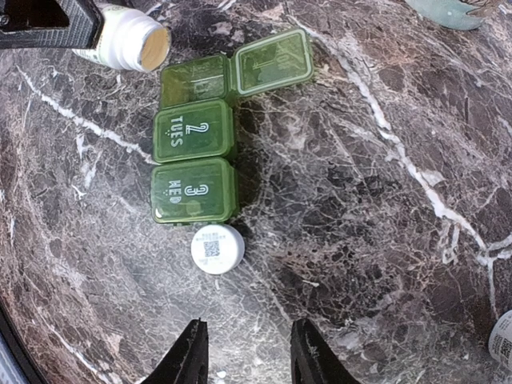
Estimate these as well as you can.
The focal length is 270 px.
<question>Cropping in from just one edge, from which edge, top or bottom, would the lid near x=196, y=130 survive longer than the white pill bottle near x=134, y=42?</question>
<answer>Top</answer>
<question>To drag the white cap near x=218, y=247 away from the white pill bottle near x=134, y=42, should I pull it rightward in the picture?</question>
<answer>Yes</answer>
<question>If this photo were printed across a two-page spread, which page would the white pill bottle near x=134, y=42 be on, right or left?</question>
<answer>Left</answer>
